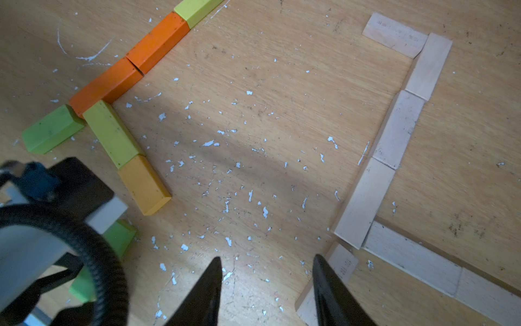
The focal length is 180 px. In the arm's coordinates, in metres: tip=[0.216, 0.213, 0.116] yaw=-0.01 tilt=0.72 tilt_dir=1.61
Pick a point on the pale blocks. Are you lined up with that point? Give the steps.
Pale blocks: at (397, 129)
Spot straight below the gripper: (266, 238)
Gap right in the picture ≈ 0.149 m
Gap up in the picture ≈ 0.112 m
Picture right, in the arm's axes = (cos(yaw), sin(yaw)) = (cos(-0.01), sin(-0.01)) = (1.000, -0.010)
Picture up, in the arm's axes = (-sin(yaw), cos(yaw)) = (0.010, 1.000)
Move = gap right × picture right + gap up × picture up = 0.149 × (1.000, -0.010) + 0.112 × (0.010, 1.000) = (0.150, 0.111) m
Goal = tip + move = (0.216, 0.213) + (0.150, 0.111) = (0.366, 0.324) m
Length of the move = √(0.150² + 0.111²) = 0.187 m
Lined up (within 0.02 m)? 0.187 ≥ 0.02, so no
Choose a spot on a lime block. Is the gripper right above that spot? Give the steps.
Lime block: at (111, 132)
Spot straight below the gripper: (266, 238)
Gap right in the picture ≈ -0.188 m
Gap up in the picture ≈ 0.111 m
Picture right, in the arm's axes = (cos(yaw), sin(yaw)) = (cos(-0.01), sin(-0.01)) = (1.000, -0.010)
Picture up, in the arm's axes = (-sin(yaw), cos(yaw)) = (0.010, 1.000)
Move = gap right × picture right + gap up × picture up = -0.188 × (1.000, -0.010) + 0.111 × (0.010, 1.000) = (-0.187, 0.113) m
Goal = tip + move = (0.216, 0.213) + (-0.187, 0.113) = (0.029, 0.326) m
Length of the move = √((-0.187)² + 0.113²) = 0.218 m
Lined up (within 0.02 m)? 0.218 ≥ 0.02, so no
